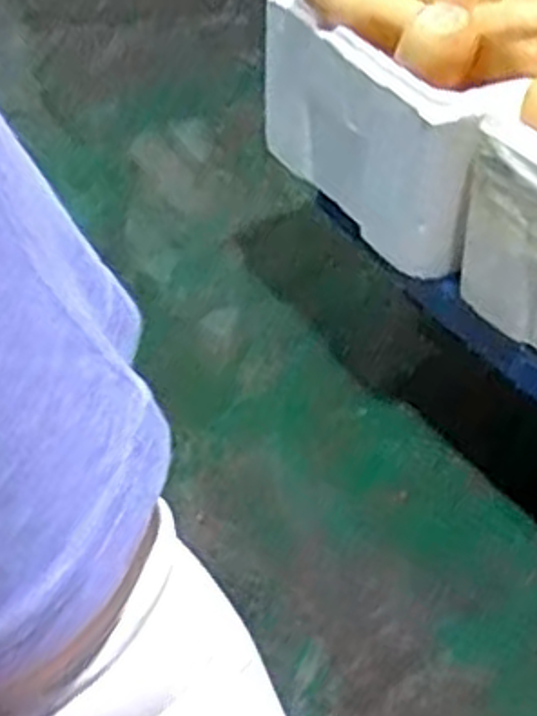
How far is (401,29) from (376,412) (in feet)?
1.376

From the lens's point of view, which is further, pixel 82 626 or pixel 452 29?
pixel 452 29

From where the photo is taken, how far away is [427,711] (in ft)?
3.172

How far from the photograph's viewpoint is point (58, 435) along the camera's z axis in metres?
0.275

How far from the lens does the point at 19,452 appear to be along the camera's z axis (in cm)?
26.4

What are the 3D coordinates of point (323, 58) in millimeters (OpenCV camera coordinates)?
(52, -279, 1060)

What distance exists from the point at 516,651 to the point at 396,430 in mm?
282

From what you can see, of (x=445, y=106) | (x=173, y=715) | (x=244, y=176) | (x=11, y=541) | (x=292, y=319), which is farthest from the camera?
(x=244, y=176)

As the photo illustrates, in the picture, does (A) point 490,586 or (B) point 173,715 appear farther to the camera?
(A) point 490,586

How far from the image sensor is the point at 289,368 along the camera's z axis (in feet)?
4.333

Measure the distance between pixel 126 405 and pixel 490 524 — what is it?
2.876ft

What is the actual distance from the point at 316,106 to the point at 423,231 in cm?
17.5

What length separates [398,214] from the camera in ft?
3.364

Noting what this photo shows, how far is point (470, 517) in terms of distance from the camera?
1.137 m

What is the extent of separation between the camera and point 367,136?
1.012 metres

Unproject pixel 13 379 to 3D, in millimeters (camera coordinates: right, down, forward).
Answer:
(-59, 5, 262)

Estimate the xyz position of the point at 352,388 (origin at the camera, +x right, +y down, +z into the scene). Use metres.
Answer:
(0.096, 0.035, 1.267)

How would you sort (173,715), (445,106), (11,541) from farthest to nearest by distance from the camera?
(445,106) → (173,715) → (11,541)

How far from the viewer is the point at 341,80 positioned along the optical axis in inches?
40.91

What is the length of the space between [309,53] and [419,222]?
0.676 ft

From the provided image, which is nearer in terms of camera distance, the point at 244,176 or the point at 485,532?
the point at 485,532

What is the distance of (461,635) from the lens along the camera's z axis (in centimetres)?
109.4

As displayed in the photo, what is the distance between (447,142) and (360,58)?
124 mm
